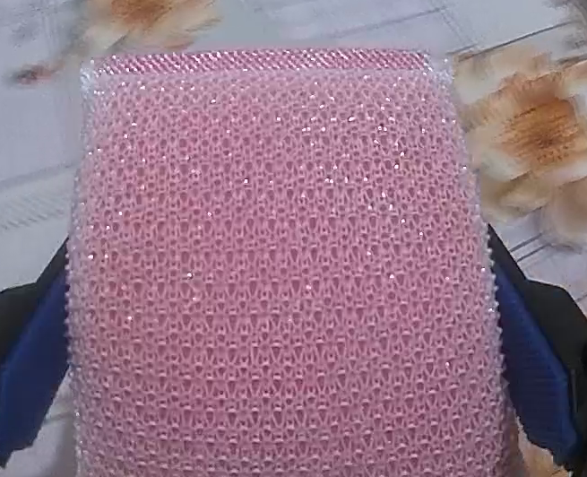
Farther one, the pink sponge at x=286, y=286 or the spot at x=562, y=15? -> The spot at x=562, y=15
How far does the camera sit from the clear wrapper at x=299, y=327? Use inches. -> I don't see a clear wrapper.
